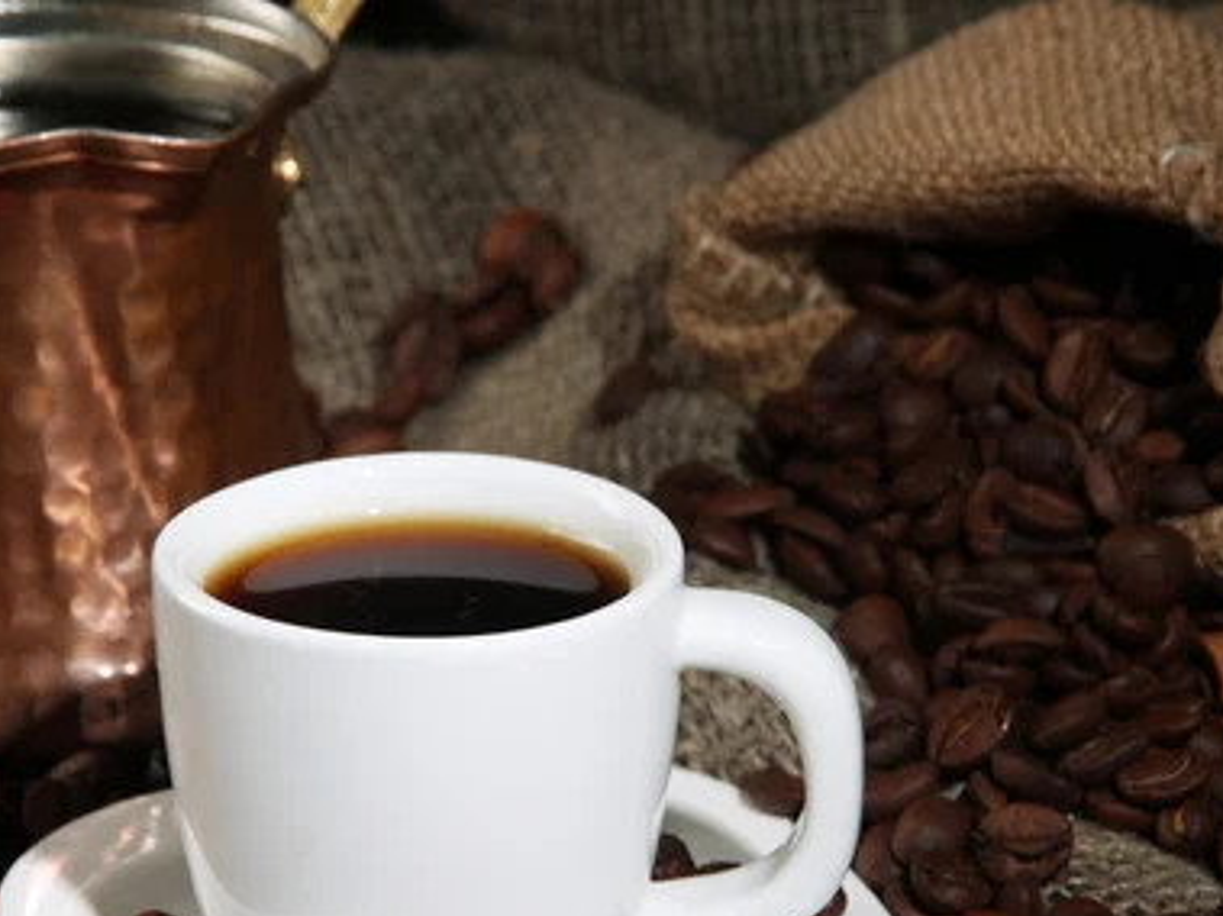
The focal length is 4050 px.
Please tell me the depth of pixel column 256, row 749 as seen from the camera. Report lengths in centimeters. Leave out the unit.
48.9
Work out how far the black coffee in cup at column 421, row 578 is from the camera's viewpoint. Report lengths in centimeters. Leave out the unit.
51.2
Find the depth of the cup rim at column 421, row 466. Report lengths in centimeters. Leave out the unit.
52.5
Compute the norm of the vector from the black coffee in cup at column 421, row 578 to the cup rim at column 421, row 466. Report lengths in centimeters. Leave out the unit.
2.0
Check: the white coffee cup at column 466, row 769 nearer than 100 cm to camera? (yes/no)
Yes.
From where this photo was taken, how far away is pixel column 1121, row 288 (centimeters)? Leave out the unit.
64.0
